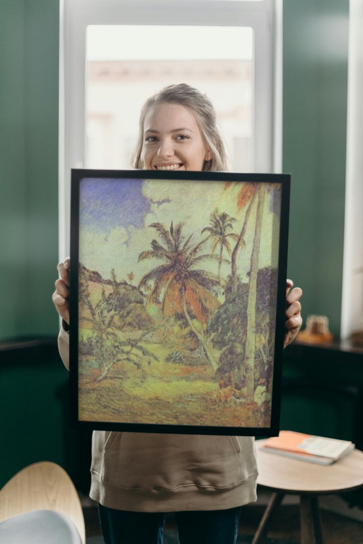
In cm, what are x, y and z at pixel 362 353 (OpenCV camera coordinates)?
(80, 36, 234)

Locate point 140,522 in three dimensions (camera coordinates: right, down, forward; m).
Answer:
(-0.08, 0.51, 1.07)

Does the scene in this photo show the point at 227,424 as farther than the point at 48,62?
No

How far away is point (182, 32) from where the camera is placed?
8.71ft

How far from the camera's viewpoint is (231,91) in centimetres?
271

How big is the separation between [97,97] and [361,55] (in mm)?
1333

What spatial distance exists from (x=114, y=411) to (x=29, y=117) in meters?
2.03

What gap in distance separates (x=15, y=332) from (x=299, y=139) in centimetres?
172

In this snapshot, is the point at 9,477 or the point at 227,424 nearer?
the point at 227,424

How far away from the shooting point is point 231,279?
943 millimetres

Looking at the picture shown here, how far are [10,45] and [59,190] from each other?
2.37 ft

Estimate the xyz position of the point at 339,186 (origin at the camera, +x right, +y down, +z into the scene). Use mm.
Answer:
(788, -428, 2627)

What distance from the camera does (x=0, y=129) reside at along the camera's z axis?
250 cm

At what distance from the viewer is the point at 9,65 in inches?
99.4

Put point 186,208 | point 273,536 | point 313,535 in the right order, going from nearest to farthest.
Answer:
point 186,208 → point 313,535 → point 273,536

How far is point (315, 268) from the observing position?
8.94 feet

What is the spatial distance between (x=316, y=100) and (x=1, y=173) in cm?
159

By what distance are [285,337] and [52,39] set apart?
2.17 m

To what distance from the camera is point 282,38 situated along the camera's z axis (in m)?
2.59

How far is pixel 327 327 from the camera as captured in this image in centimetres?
264

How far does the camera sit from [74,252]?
937 millimetres

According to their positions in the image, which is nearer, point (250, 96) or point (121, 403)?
point (121, 403)

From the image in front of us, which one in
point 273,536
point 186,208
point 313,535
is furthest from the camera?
point 273,536
